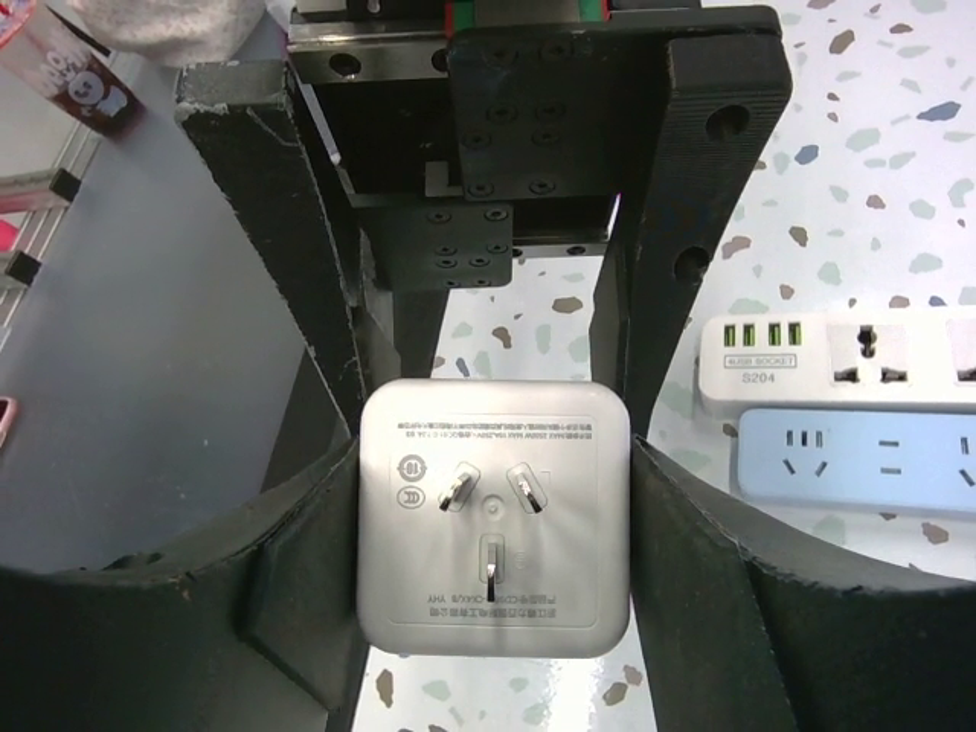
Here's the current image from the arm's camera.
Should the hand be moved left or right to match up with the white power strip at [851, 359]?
Right.
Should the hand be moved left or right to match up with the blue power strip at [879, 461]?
Right.
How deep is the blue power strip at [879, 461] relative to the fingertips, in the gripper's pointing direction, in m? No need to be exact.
0.06 meters.
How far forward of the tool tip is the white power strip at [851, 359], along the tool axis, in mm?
108 millimeters.
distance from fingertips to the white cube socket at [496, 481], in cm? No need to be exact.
3 centimeters.
